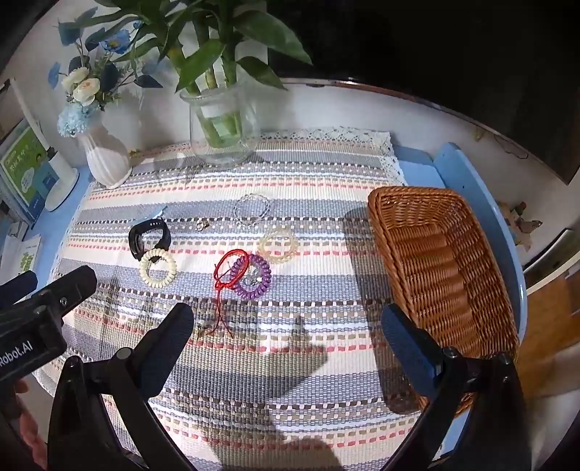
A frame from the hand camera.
Tell me the distance from the viewpoint to the green plant at pixel (223, 127). In millimetres, please. Roughly is fine. Answer "unknown" if you can't see it.

Approximately 313 millimetres

What's the depth of point (112, 194) in this frame (millimetres)? Roughly is fine.

Approximately 359 millimetres

distance from the black watch at pixel (149, 237) to point (286, 412) (millimetres)? Roughly is fine. Answer "unknown" if you can't see it.

Approximately 313 millimetres

Where in the image do you see an empty wicker basket, and how far from the camera (in millimetres)? Answer "unknown" if you can't see it.

(446, 275), 258 millimetres

